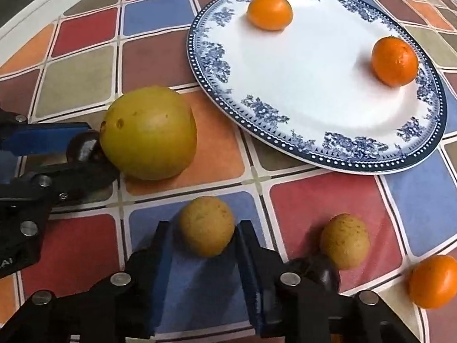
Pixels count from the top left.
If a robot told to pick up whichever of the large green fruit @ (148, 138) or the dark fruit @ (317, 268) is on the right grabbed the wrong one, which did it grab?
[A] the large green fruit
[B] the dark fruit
A
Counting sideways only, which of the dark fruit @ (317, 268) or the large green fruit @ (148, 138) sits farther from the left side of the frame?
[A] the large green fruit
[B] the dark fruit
B
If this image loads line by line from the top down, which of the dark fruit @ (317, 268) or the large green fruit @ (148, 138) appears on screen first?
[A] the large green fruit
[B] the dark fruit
A
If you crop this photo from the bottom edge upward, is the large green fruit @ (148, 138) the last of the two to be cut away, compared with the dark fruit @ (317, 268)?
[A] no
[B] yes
B
